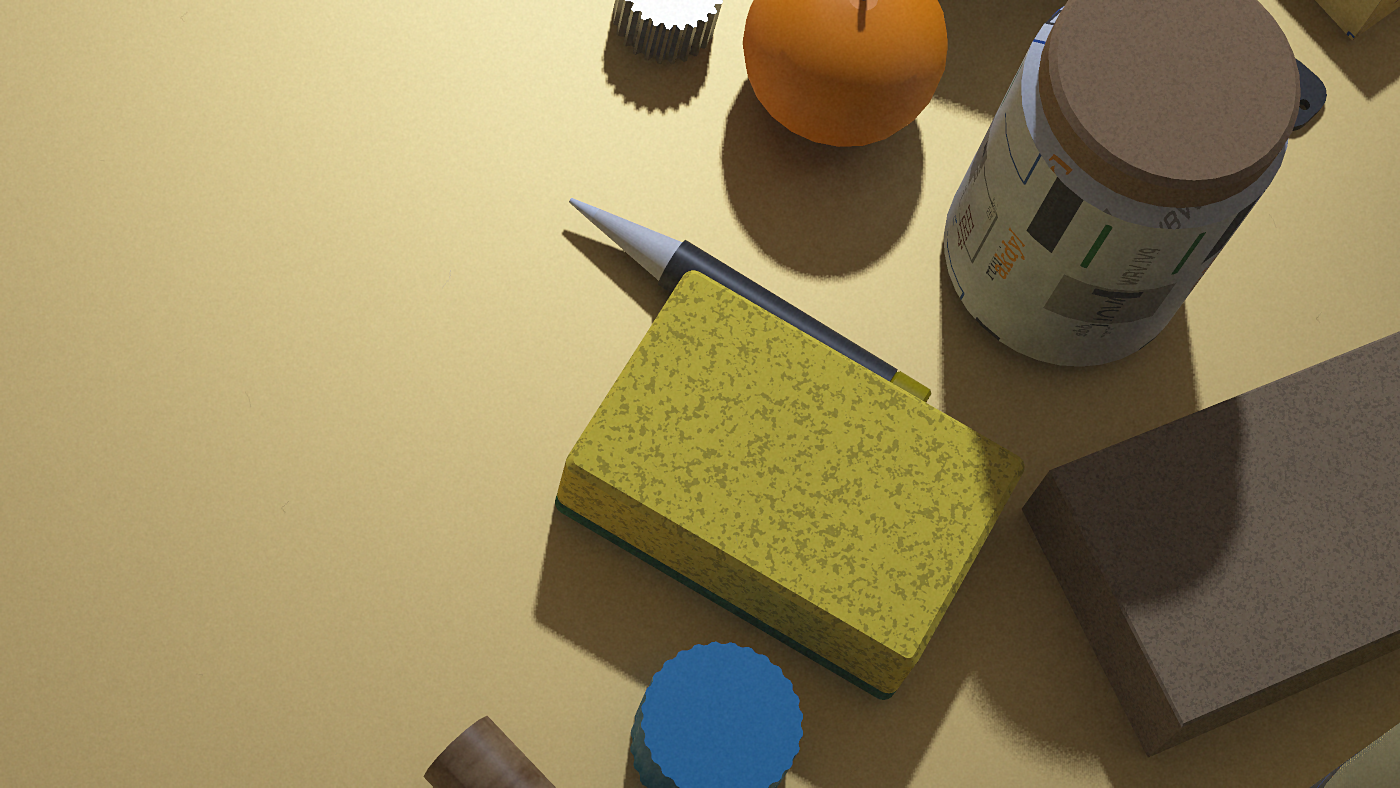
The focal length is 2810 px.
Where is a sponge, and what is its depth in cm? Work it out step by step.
Position in the image: (787, 484)
Edges: (614, 383), (960, 584)
Span in pixels = √((960 - 614)² + (584 - 383)²) = 400 px
Real span ≈ 11.4 cm
Depth = focal length × real span / span in pixels = 2810 × 11.4 / 400 = 80.1 cm
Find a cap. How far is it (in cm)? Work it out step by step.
Position in the image: (716, 721)
Edges: (635, 715), (802, 715)
Span in pixels = 802 - 635 = 167 px
Real span ≈ 4.7 cm
Depth = focal length × real span / span in pixels = 2810 × 4.7 / 167 = 79.1 cm
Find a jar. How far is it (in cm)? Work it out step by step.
Position in the image: (1119, 171)
Edges: (1000, 106), (1237, 226)
Span in pixels = √((1237 - 1000)² + (226 - 106)²) = 266 px
Real span ≈ 7.5 cm
Depth = focal length × real span / span in pixels = 2810 × 7.5 / 266 = 79.2 cm
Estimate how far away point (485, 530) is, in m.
0.823
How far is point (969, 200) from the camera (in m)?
0.841
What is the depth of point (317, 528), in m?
0.816
